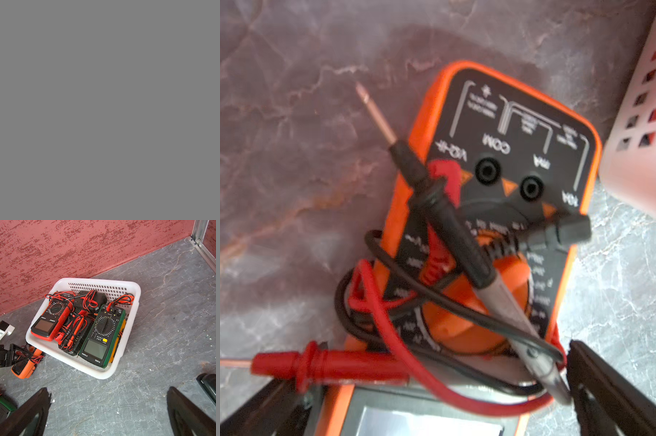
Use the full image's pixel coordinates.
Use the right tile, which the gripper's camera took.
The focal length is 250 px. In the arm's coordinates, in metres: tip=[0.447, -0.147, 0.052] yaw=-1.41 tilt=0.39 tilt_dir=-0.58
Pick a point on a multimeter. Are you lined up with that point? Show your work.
Multimeter: pixel (514, 125)
Spot straight below the gripper: (427, 304)
Error right in the picture ≈ 0.026 m
Error up in the picture ≈ 0.081 m
Picture right, in the arm's axes = (cos(yaw), sin(yaw)) = (cos(-1.41), sin(-1.41)) = (0.160, -0.987)
Picture up, in the arm's axes = (-sin(yaw), cos(yaw)) = (0.987, 0.160)
Move = error right × picture right + error up × picture up = 0.026 × (0.160, -0.987) + 0.081 × (0.987, 0.160) = (0.084, -0.013) m
Target = tip + move = (0.447, -0.147) + (0.084, -0.013) = (0.531, -0.160) m
Length of the move = √(0.084² + (-0.013)²) = 0.085 m
Lined up (within 0.02 m)? 0.085 ≥ 0.02, so no
